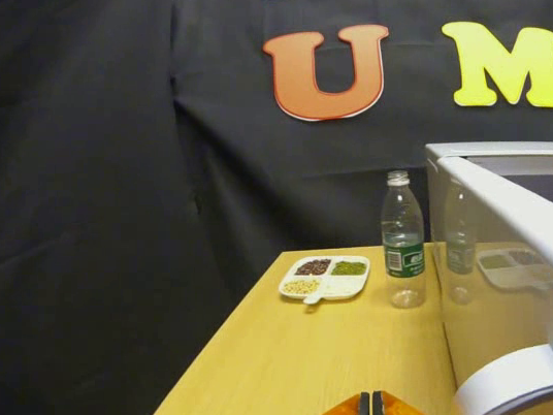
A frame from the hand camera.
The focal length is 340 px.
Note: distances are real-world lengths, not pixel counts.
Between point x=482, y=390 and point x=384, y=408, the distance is 4.1 centimetres.
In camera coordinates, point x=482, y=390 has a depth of 7.9 centimetres.
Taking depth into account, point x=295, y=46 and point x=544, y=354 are 83.4 centimetres apart.
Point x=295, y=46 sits 73.3 centimetres from the camera.
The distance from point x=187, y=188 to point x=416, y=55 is 65.2 centimetres.
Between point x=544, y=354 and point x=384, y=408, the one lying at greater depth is point x=384, y=408.
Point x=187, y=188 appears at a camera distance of 80.1 centimetres.
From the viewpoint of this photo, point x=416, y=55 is 66.6 centimetres away.
